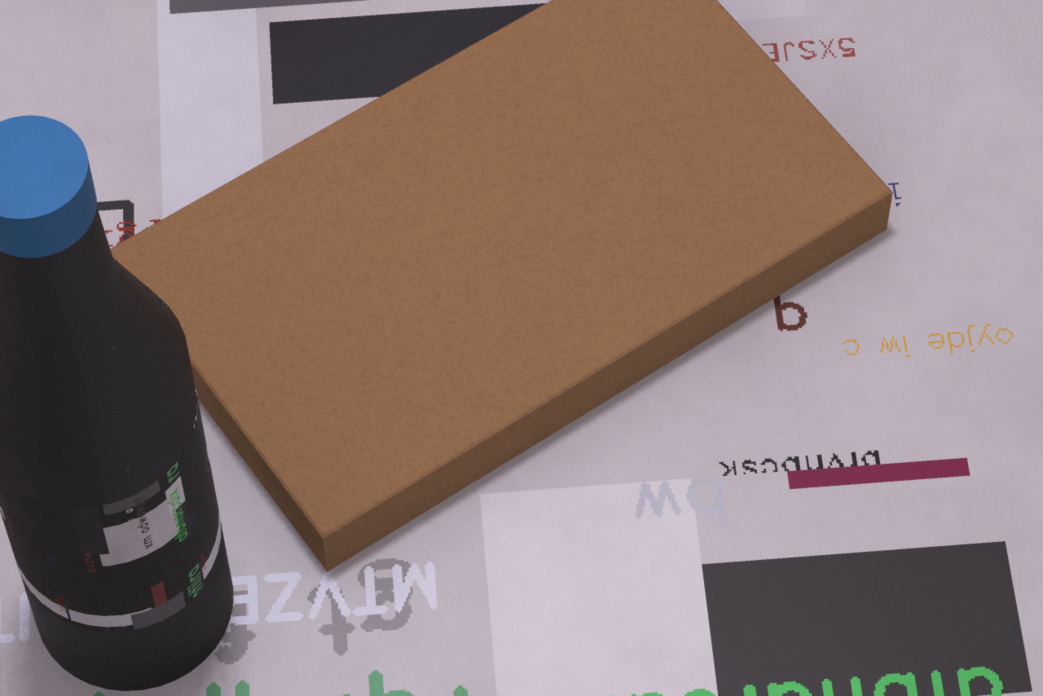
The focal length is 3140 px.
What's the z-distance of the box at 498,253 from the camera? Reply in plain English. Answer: The box at 498,253 has a depth from the camera of 0.985 meters.
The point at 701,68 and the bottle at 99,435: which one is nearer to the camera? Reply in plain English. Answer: Of the point at 701,68 and the bottle at 99,435, the camera is closer to the bottle at 99,435.
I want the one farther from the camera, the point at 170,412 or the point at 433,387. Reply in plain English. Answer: Comparing the point at 433,387 and the point at 170,412, the more distant object is the point at 433,387.
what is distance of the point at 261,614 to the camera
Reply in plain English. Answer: As far as I can tell, the point at 261,614 is 0.946 meters from the camera.
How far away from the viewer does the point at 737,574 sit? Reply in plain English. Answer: The point at 737,574 has a depth from the camera of 0.952 meters.
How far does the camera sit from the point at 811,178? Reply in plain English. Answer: The distance from the camera to the point at 811,178 comes out to 0.998 meters.
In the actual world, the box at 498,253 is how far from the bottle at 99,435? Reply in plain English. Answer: The distance of the box at 498,253 from the bottle at 99,435 is about 0.208 meters.
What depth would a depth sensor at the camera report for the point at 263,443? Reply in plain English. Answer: The point at 263,443 has a depth from the camera of 0.950 meters.
